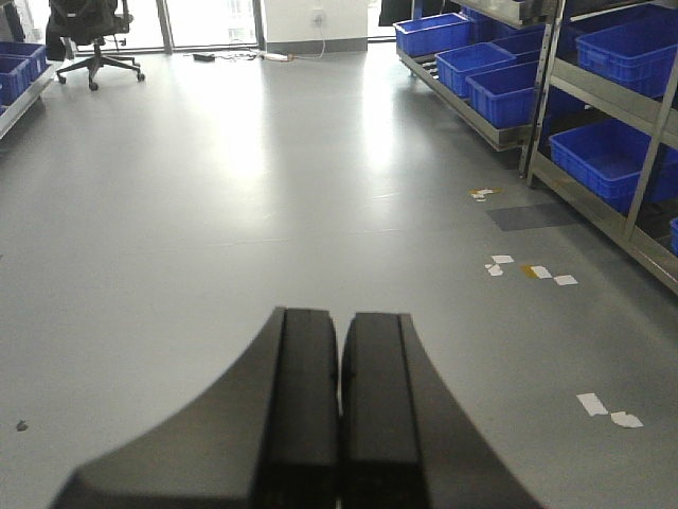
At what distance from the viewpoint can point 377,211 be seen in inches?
84.11

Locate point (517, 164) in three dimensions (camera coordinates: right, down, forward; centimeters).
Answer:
(89.1, -30.8, 247.0)

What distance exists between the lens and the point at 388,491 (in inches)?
2.90

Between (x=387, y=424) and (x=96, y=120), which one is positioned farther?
(x=96, y=120)

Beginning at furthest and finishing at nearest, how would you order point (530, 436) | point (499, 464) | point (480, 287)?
point (480, 287)
point (530, 436)
point (499, 464)

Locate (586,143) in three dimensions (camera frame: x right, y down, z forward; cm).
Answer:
(101.6, -34.1, 207.4)

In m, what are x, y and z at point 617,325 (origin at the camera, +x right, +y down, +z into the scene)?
(0.842, 0.275, 1.537)

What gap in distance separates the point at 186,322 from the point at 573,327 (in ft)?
3.74

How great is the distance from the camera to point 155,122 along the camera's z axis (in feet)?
10.14

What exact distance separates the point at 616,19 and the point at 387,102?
1.46 metres

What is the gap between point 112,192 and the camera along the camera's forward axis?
232.3cm

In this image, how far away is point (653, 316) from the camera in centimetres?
156.3

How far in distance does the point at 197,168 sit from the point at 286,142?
507 mm

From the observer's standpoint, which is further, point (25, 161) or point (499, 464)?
point (25, 161)

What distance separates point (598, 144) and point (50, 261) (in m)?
2.11

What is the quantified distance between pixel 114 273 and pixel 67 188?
0.79 meters

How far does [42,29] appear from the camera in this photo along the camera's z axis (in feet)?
12.62

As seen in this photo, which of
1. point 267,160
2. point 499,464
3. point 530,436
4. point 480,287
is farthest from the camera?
point 267,160

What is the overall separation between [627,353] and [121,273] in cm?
158.0

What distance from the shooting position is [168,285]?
173.9 cm

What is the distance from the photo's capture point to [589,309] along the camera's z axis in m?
1.60

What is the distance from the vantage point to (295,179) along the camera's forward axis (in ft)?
7.86

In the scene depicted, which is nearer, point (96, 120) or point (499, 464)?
point (499, 464)
